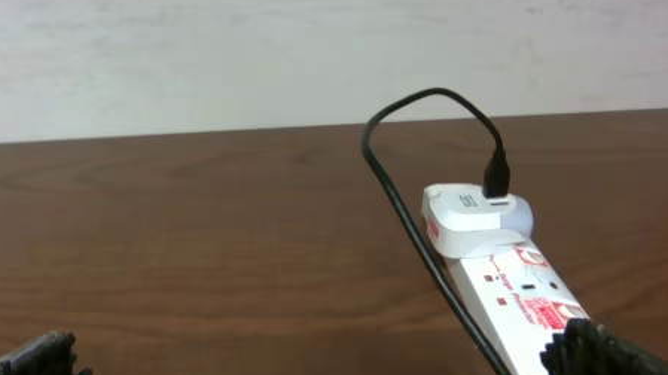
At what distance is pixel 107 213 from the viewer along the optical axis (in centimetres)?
44.5

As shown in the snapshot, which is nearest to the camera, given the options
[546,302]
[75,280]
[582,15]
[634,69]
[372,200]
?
[546,302]

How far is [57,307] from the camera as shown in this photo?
0.336m

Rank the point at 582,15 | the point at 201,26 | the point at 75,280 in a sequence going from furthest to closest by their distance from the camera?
the point at 582,15 → the point at 201,26 → the point at 75,280

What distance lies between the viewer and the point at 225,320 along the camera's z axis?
0.327 m

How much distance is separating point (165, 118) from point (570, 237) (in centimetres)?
46.5

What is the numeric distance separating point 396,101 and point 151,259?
1.213ft

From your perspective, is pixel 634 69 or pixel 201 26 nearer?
pixel 201 26

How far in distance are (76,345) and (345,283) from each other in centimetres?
19.0

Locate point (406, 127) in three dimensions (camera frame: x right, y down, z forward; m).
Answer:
(0.089, -0.074, 0.609)

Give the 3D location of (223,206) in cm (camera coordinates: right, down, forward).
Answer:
(-10.5, 1.8, 45.3)

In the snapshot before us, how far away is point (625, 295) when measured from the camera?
350 mm

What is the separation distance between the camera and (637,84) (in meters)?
0.645

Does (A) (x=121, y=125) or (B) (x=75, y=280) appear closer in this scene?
(B) (x=75, y=280)

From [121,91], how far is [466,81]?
1.397 ft

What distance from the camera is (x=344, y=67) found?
1.940ft

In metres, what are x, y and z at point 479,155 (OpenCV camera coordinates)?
(0.158, -0.035, 0.540)

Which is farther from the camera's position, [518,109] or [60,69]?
[518,109]

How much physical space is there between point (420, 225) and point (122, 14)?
0.400m

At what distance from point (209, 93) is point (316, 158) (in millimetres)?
165

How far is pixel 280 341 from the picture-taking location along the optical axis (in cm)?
31.1

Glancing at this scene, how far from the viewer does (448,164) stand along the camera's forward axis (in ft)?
1.705

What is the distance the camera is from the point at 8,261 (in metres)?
0.383
